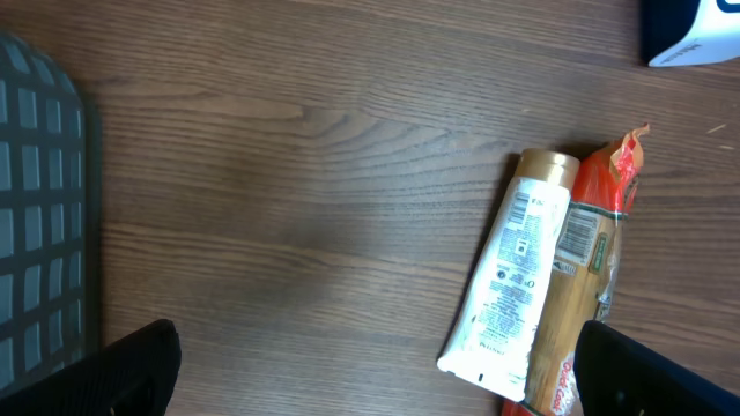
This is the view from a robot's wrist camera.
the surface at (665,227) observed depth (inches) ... 14.2
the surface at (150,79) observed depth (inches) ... 12.4
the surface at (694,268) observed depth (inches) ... 14.5
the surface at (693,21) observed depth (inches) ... 11.4
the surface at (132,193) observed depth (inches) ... 12.6
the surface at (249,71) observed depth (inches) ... 12.6
